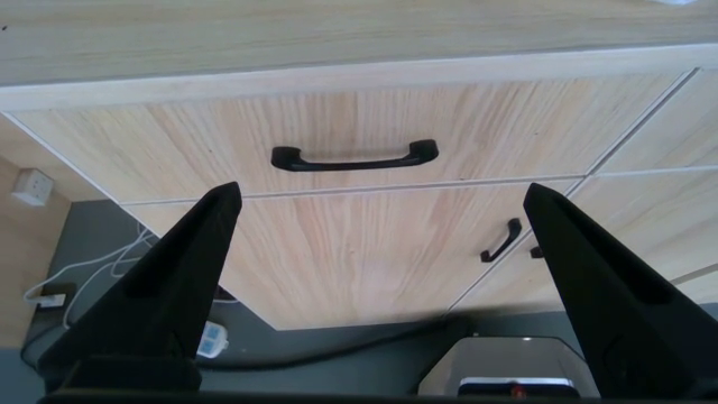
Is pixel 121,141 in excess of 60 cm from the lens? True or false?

False.

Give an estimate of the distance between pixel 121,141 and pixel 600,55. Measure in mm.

319 mm.

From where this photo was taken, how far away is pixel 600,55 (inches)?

8.9 in.

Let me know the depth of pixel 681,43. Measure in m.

0.226 m.

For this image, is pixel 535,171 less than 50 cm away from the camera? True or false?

True.

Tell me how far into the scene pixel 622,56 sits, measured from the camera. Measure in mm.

229 mm.

